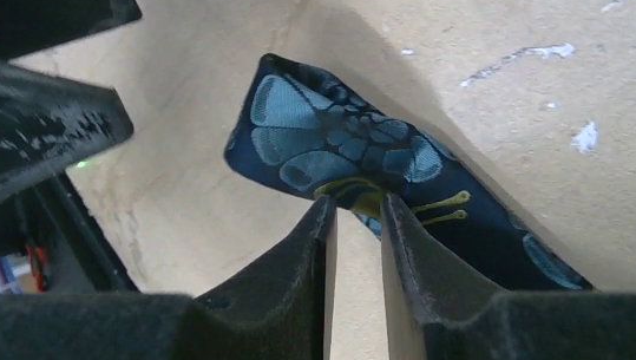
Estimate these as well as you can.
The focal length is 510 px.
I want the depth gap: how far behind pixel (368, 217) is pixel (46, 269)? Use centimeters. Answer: 20.2 centimeters
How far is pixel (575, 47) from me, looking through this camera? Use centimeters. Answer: 11.1 centimeters
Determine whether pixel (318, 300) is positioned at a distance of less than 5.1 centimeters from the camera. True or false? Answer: false
